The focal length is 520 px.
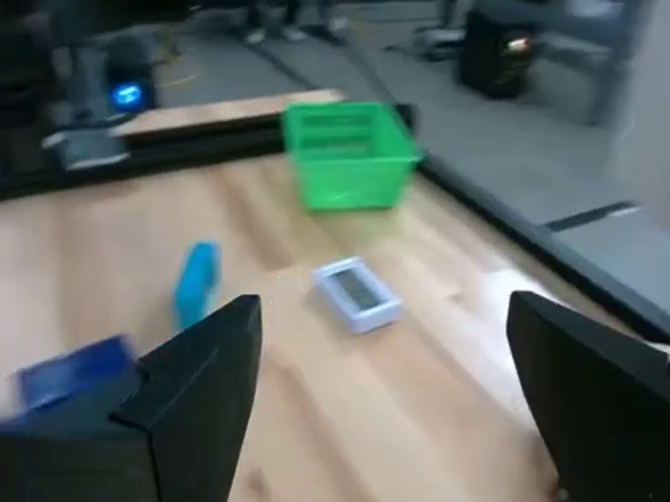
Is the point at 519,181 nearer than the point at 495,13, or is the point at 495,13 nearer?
the point at 519,181

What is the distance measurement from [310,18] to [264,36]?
1.930 feet

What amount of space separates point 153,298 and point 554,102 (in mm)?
3505

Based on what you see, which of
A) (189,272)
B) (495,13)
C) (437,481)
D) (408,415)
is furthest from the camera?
(495,13)

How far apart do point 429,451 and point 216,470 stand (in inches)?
9.09

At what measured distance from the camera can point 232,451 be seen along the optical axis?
0.089m

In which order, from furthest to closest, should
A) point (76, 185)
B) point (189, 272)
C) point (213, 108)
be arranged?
point (213, 108)
point (76, 185)
point (189, 272)

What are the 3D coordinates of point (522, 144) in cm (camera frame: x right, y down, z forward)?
(101.5, -57.9, 277.4)

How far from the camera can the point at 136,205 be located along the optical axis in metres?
0.493

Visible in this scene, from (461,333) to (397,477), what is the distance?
121 mm

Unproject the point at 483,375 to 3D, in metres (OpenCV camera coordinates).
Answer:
(0.095, 0.079, 0.333)

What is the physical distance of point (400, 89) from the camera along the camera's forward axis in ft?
11.349

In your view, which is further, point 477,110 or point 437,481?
point 477,110

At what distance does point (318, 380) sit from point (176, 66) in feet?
11.964

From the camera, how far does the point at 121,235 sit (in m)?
0.452

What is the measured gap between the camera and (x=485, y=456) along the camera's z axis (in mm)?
286

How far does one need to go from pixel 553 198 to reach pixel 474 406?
7.159 feet

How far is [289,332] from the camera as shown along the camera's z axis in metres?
0.361

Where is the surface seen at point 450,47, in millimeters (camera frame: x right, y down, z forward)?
(872, -1538, 3866)

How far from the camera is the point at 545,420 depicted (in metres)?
0.092

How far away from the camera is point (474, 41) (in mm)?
3249

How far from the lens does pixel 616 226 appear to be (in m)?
2.116

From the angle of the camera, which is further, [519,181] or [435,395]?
[519,181]
